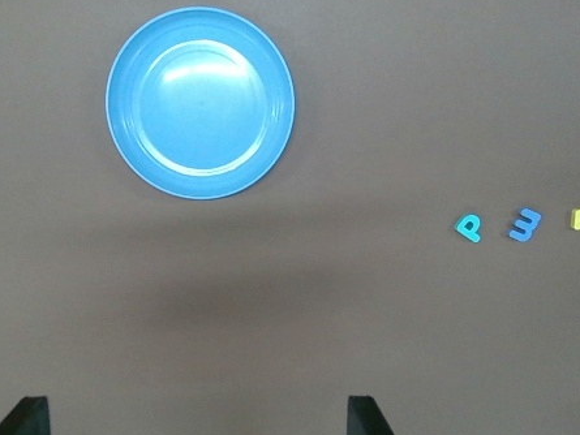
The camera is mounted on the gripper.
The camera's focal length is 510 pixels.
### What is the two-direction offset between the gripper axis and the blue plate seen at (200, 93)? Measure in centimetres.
The alignment correction needed for the blue plate seen at (200, 93) in the gripper's frame is 2.5 centimetres to the left and 16.1 centimetres up.

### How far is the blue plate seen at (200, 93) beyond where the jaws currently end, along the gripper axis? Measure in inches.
Projected onto the approach axis, the distance from the fingertips to the blue plate seen at (200, 93) comes to 15.5 inches.

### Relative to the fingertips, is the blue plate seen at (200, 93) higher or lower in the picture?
The blue plate seen at (200, 93) is higher in the picture.

